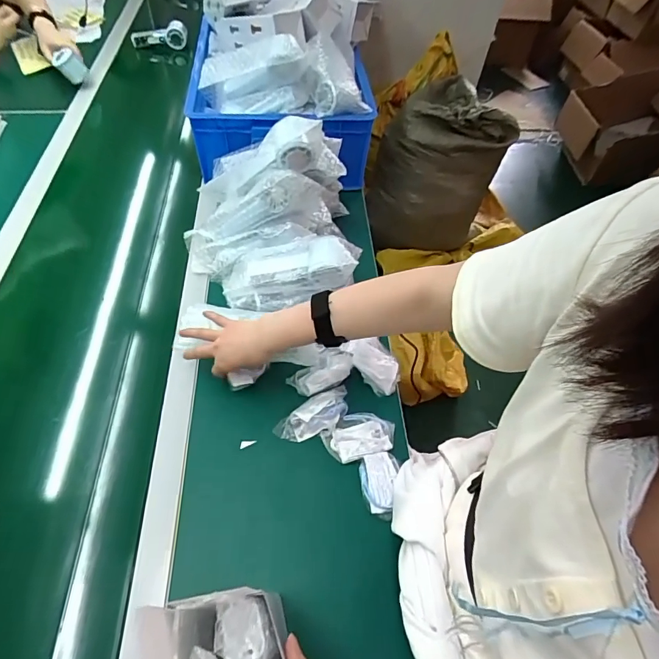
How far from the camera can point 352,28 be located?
2.884ft

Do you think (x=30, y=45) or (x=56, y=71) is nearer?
(x=56, y=71)

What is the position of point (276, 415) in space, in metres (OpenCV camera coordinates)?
(-0.075, 0.121, 0.594)

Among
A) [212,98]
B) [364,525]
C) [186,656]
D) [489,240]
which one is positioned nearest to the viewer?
[186,656]

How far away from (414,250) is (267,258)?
1.198 m

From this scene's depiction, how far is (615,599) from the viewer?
208mm

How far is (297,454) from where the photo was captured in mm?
584

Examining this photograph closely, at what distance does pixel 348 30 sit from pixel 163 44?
2.202ft

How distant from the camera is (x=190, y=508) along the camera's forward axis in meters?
0.528

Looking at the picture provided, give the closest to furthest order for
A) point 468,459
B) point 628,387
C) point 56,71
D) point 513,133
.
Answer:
1. point 628,387
2. point 468,459
3. point 56,71
4. point 513,133

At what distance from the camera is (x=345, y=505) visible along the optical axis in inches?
22.28

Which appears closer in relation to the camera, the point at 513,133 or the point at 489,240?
the point at 513,133

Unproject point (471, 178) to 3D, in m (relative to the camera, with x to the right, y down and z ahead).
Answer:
(0.536, -0.570, 1.607)

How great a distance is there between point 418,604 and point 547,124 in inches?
107.88

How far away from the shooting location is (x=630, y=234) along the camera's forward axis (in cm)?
21.5

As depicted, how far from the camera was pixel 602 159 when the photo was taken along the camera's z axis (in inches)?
78.81

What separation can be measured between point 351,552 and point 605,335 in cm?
44.7

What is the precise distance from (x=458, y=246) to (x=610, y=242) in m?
1.643

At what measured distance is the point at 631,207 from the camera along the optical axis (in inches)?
8.73

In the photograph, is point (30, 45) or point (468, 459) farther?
point (30, 45)

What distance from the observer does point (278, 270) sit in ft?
2.124

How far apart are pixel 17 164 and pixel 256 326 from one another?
0.881 m

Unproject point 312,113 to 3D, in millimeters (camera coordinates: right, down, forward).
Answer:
(-31, -384, 755)
